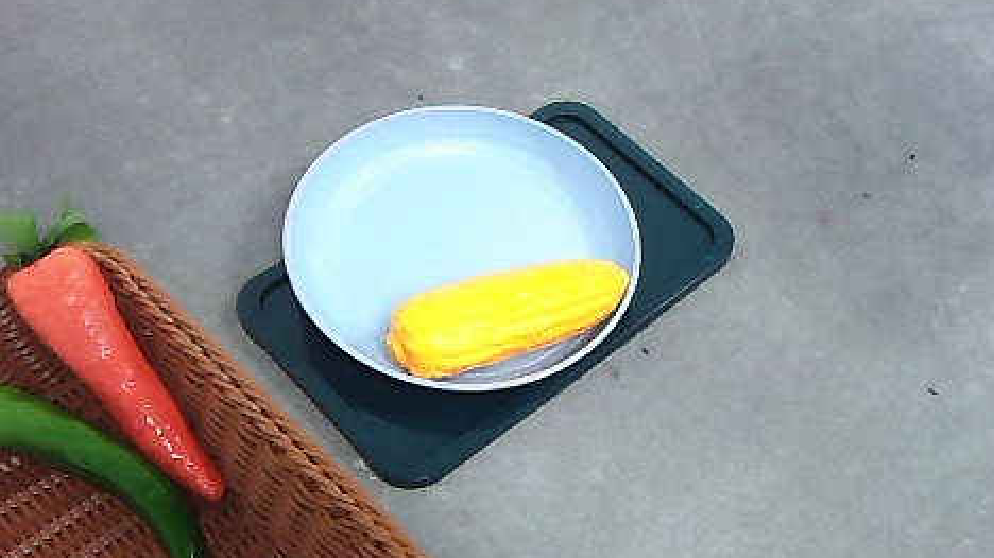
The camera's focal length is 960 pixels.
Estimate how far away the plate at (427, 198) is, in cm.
55.7
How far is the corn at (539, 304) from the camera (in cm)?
54.2
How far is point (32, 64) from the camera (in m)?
0.635
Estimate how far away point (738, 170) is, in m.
0.642
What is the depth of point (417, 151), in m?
0.615
